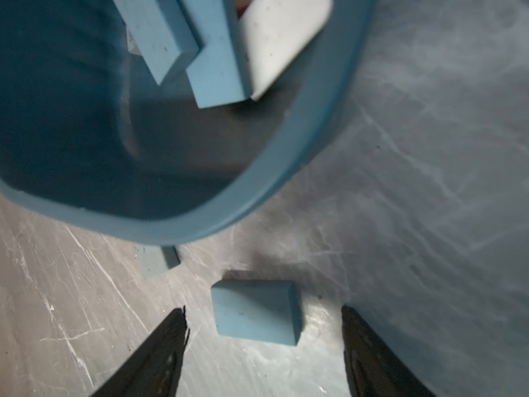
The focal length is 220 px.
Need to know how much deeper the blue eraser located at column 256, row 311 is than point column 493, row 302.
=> 3.0 centimetres
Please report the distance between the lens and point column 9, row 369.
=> 29.7 centimetres
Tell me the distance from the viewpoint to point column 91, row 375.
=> 20.2 centimetres
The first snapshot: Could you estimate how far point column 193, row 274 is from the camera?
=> 13.7 centimetres
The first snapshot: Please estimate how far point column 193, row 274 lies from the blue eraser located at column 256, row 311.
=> 5.0 centimetres
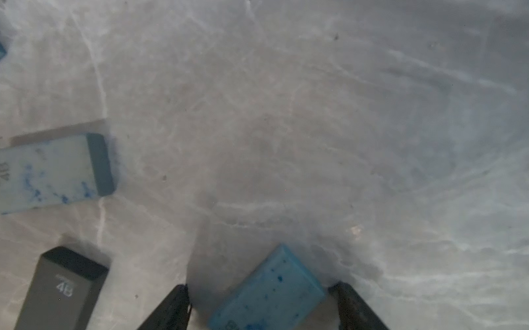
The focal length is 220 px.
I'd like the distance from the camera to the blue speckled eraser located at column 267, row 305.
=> 8.8 centimetres
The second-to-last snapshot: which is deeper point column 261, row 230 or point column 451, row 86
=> point column 261, row 230
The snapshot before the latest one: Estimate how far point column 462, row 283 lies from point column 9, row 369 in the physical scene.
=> 49.8 centimetres
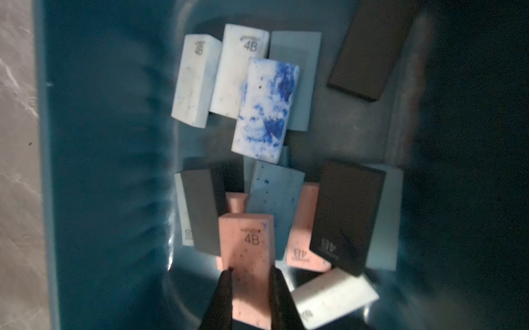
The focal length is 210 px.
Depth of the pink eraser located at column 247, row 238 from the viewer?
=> 9.2 centimetres
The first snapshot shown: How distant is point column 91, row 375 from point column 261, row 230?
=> 22.2 centimetres
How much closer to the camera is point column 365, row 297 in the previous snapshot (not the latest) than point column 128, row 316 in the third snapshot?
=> 2.6 centimetres
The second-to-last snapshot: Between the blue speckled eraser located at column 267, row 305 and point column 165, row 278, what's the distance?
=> 4.7 centimetres
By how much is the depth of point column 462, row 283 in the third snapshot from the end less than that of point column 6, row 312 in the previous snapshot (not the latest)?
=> 2.1 centimetres
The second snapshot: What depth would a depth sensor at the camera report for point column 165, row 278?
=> 9.8 centimetres
